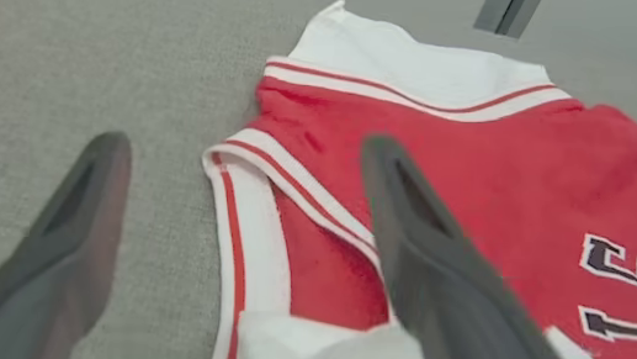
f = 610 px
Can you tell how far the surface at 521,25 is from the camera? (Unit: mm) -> 755 mm.
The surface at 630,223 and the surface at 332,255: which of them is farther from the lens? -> The surface at 630,223.
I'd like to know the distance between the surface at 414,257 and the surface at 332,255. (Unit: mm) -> 144 mm.
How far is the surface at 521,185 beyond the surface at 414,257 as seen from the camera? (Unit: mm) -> 196 mm.
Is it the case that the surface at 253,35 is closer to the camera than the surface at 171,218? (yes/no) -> No.
